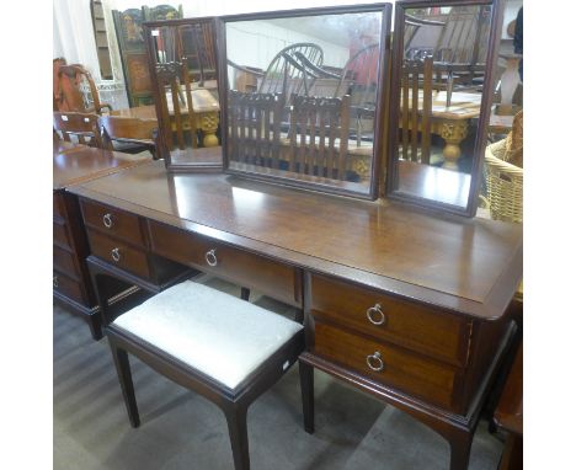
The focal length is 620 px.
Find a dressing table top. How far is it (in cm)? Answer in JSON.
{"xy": [334, 235], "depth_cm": 170.6}
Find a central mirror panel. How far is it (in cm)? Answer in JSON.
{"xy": [307, 97], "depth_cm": 192.1}
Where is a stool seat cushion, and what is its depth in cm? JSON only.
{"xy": [208, 330], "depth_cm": 182.6}
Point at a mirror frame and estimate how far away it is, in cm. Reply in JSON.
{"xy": [380, 94], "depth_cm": 176.7}
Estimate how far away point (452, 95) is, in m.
1.680
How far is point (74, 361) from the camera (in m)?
2.496
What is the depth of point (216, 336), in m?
1.800
